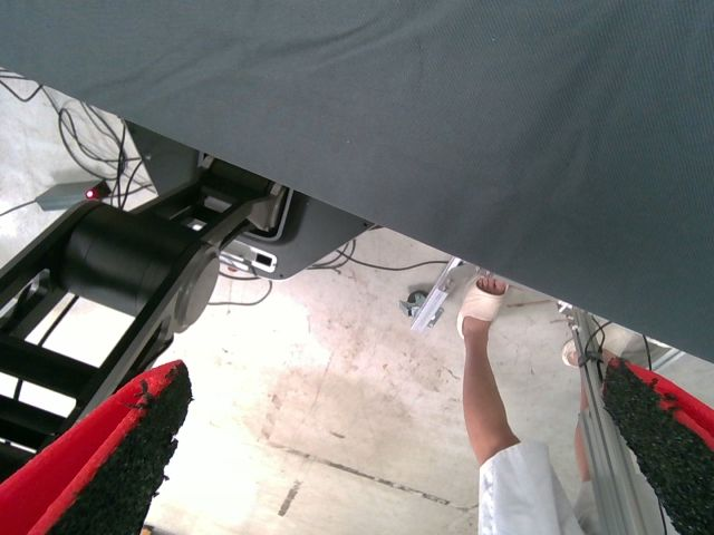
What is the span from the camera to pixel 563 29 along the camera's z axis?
0.169 meters

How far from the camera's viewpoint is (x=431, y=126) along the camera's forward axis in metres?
0.204

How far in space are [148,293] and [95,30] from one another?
33.9 centimetres

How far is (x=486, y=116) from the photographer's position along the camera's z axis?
196mm

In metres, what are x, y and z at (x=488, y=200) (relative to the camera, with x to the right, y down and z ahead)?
(0.066, -0.039, 0.222)

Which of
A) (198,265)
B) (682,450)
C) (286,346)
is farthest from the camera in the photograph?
(286,346)

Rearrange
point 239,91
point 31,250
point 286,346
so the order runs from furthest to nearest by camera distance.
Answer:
1. point 286,346
2. point 31,250
3. point 239,91

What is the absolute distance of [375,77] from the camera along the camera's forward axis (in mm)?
195

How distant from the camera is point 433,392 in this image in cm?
145.0

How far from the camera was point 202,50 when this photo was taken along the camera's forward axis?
0.202 metres

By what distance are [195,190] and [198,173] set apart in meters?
0.033

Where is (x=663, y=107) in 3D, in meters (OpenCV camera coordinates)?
(0.128, -0.071, 0.179)

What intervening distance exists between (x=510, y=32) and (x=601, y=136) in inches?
2.45

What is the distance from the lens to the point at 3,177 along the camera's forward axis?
3.898ft

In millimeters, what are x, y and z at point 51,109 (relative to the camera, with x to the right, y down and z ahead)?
(-762, -411, 1050)

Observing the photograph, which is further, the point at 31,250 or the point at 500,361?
the point at 500,361

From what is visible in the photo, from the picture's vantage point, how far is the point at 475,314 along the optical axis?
116.3 cm

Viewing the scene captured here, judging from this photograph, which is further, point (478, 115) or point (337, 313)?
point (337, 313)

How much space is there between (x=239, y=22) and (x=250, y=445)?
78.57 inches

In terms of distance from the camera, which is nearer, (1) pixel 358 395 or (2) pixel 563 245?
(2) pixel 563 245

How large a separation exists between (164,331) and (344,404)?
116.9 centimetres

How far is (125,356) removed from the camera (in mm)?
434

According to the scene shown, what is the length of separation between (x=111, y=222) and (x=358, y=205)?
393 mm
